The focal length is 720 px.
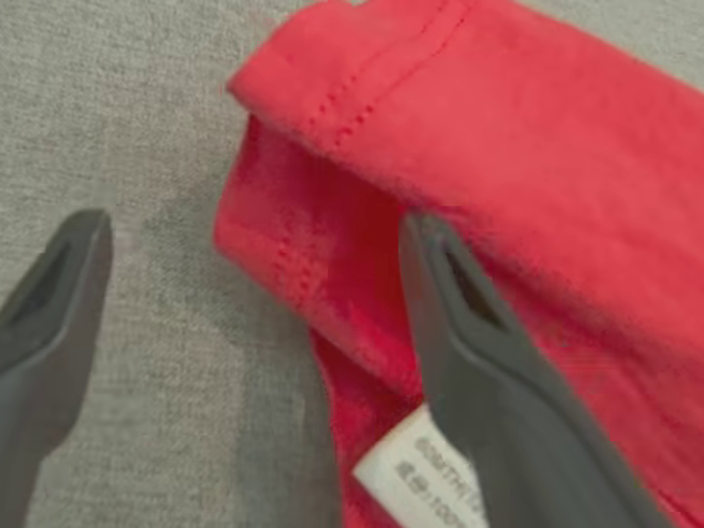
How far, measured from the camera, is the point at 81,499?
11.3 cm

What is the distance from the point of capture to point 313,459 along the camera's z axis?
0.133 meters

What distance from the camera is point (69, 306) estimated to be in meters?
0.082

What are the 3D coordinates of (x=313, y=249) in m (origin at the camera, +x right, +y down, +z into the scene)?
(-0.007, -0.003, 0.128)

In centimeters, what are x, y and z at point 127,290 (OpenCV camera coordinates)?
(-4.1, 0.5, 12.9)

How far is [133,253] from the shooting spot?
132mm

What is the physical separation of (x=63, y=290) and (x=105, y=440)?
0.043m

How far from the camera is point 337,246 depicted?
12.9 centimetres

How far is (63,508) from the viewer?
4.37 inches

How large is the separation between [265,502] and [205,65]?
0.093 m

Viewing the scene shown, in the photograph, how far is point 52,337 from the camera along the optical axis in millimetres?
78

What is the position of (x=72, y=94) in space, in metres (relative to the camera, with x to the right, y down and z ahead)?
(-0.057, -0.035, 0.139)

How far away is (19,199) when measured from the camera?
126mm

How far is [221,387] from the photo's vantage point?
0.130 m
